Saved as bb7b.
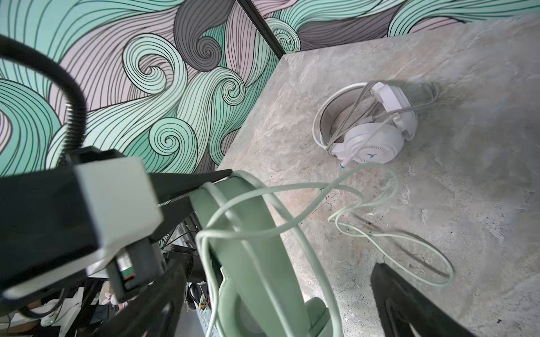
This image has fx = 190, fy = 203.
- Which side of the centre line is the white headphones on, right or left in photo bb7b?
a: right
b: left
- a
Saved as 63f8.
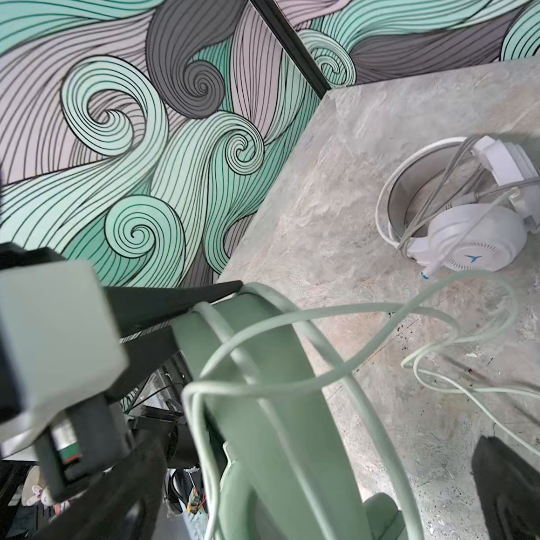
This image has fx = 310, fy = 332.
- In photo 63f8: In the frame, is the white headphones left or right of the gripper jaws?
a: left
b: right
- b
